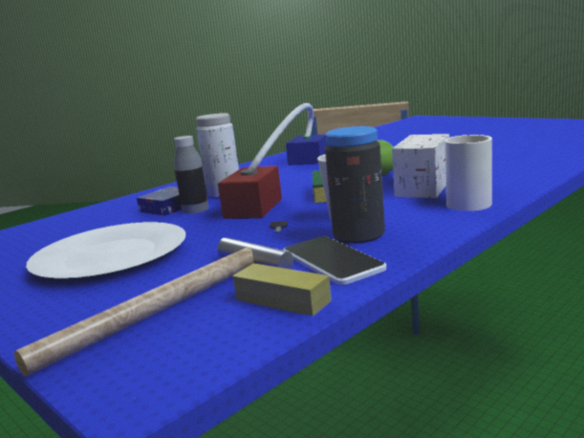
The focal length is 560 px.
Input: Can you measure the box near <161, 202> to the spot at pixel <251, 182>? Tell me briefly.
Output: Just about 7.3 in.
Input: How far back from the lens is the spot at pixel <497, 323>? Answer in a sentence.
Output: Its depth is about 84.7 in.
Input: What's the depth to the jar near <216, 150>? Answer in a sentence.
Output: Its depth is about 39.3 in.
